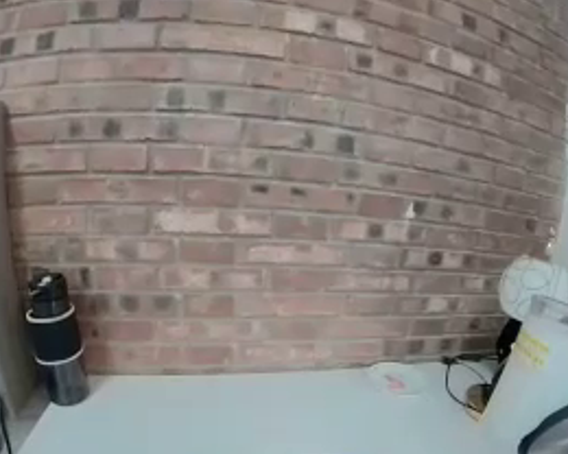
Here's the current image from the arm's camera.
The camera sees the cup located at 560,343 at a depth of 10.4 cm.
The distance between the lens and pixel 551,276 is 43.7 cm.
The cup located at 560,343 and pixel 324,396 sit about 60.2 cm from each other.
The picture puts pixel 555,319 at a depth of 11.1 cm.
